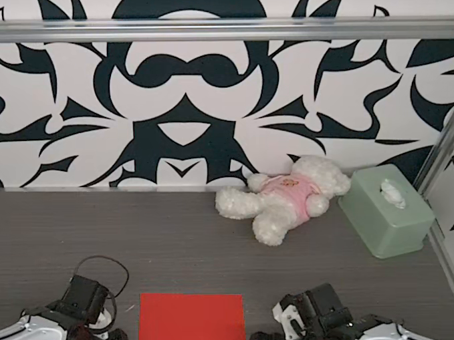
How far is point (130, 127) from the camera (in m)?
1.134
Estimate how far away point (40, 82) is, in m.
1.038
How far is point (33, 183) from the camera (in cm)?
124.5
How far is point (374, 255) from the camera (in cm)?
110.7
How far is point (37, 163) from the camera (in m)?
1.206
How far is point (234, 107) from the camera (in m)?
1.094
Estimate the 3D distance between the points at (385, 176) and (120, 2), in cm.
67.6
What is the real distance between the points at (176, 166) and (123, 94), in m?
0.230
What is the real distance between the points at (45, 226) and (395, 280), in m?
0.795
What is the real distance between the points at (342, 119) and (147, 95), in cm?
43.6
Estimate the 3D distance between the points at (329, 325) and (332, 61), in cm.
56.6
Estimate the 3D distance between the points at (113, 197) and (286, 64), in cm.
50.1
